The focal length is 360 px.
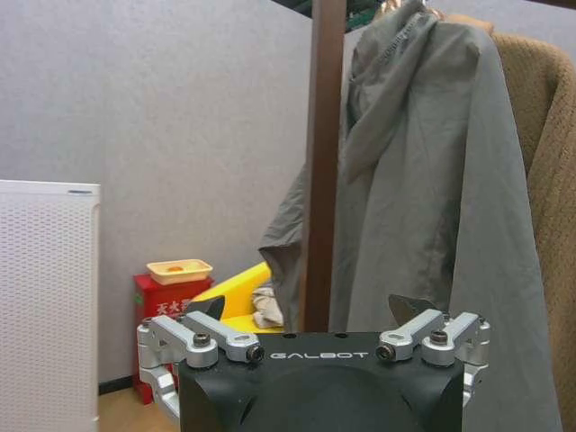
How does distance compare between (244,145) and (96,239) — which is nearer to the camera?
(96,239)

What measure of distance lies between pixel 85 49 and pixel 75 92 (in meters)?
0.201

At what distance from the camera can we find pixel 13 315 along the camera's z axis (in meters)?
1.129

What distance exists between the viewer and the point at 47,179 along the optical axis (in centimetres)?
151.9

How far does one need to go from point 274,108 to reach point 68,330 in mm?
1609

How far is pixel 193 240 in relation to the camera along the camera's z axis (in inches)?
77.55

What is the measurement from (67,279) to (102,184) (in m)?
0.556

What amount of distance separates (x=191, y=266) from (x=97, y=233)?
65.9 cm

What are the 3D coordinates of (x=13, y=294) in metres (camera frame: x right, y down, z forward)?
(-0.885, 0.235, 1.124)

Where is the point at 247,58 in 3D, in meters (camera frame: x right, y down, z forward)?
(-0.248, -0.950, 2.052)

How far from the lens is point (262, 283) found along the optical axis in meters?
1.857

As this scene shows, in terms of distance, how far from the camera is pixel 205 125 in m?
1.946

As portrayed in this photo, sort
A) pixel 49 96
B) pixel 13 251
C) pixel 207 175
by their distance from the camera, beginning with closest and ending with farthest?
pixel 13 251, pixel 49 96, pixel 207 175

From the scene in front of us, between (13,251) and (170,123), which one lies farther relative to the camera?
(170,123)

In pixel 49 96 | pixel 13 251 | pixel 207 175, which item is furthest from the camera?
pixel 207 175

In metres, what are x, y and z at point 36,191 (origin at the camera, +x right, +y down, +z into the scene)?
(-0.820, -0.098, 1.138)

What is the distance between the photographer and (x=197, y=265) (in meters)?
1.909

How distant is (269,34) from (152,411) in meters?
2.115

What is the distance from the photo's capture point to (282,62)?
220.1cm

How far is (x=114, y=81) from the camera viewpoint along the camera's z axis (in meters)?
1.649

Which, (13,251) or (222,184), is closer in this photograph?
(13,251)

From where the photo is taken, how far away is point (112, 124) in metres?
1.663

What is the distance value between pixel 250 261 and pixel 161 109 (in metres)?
1.000
